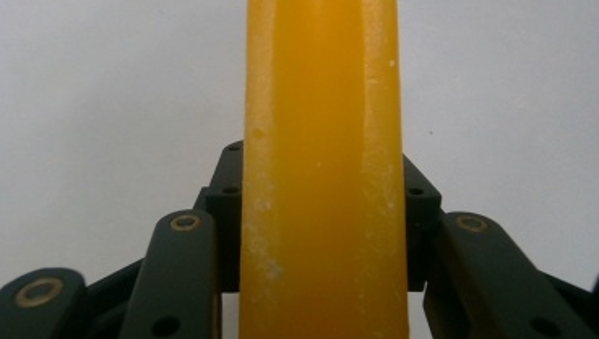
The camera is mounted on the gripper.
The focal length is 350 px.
Q: Please tell me whether the spot at column 231, row 317 or the spot at column 26, row 42 is farther from the camera.
A: spot at column 26, row 42
Q: The spot at column 310, row 60 from the spot at column 499, row 72, distance in mm? Number only.
A: 149
Q: Which one is deeper in the image, the spot at column 499, row 72 or the spot at column 348, row 274?
A: spot at column 499, row 72
Q: From the camera, how far is the spot at column 349, row 213 in mm? Number only.
A: 72
Q: What depth does the camera see the spot at column 310, row 60 at in mm? Number only.
A: 76
Q: What's the camera depth reading for the spot at column 443, row 253 in mm? Number only.
A: 74
